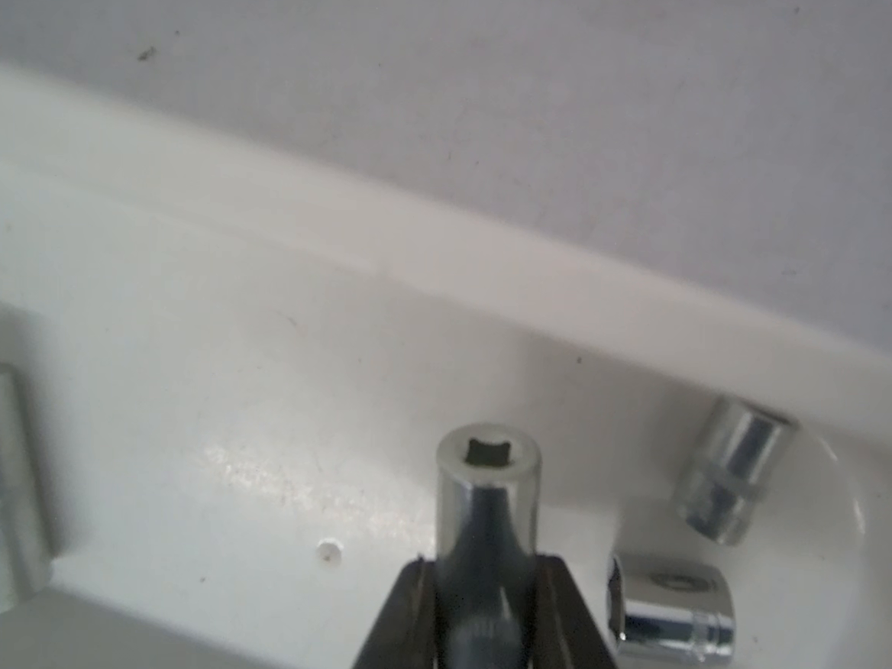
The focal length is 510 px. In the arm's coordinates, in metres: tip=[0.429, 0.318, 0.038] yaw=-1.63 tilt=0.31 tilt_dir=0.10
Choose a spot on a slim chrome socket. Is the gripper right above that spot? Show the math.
Slim chrome socket: pixel (489, 495)
Spot straight below the gripper: (490, 587)
Gap right in the image ≈ 0.000 m
Gap up in the image ≈ 0.026 m
Image right, in the arm's axes = (cos(yaw), sin(yaw)) = (cos(-1.63), sin(-1.63)) = (-0.059, -0.998)
Image up, in the arm's axes = (-sin(yaw), cos(yaw)) = (0.998, -0.059)
Move = gap right * image right + gap up * image up = 0.000 * (-0.059, -0.998) + 0.026 * (0.998, -0.059) = (0.026, -0.002) m
Goal = tip + move = (0.429, 0.318) + (0.026, -0.002) = (0.455, 0.316) m
Length of the move = sqrt(0.026^2 + (-0.002)^2) = 0.026 m
Lined up (within 0.02 m)? 0.026 >= 0.02, so no
